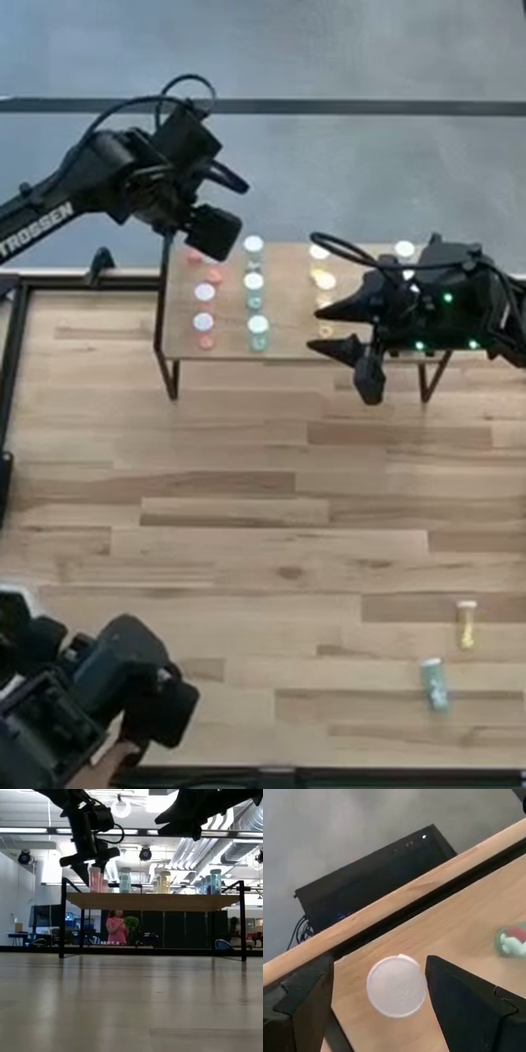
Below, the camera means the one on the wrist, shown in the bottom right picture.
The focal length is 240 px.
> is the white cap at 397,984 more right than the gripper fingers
yes
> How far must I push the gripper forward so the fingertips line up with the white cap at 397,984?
The white cap at 397,984 is 0.040 m ahead.
